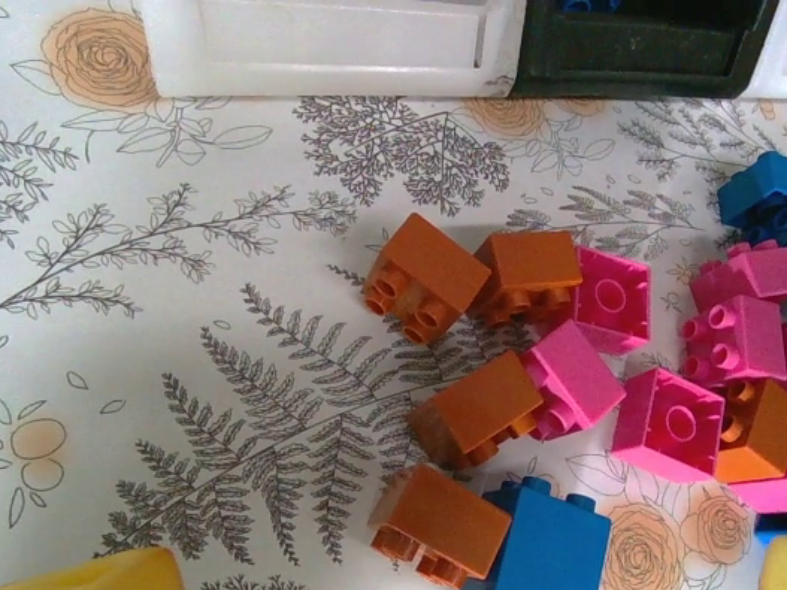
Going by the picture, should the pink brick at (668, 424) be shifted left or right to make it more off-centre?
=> right
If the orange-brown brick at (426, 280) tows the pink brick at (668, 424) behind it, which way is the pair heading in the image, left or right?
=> left
